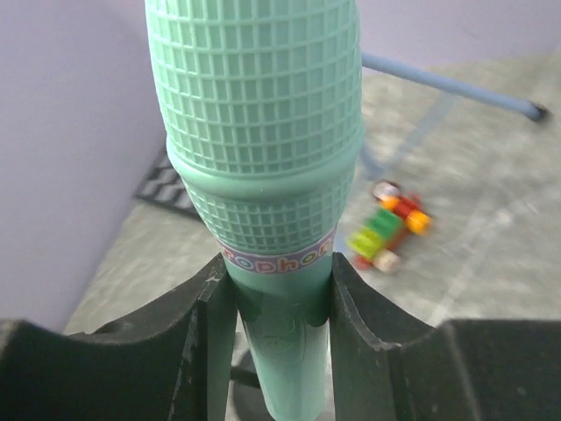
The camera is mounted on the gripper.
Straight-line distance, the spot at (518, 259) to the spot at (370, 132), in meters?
0.294 meters
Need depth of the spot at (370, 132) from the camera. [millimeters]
604 millimeters
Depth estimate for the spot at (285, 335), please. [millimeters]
127 millimeters
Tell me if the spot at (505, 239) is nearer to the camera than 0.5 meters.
Yes
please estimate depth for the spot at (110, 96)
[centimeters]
84.8 centimeters
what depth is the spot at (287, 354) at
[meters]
0.135 meters
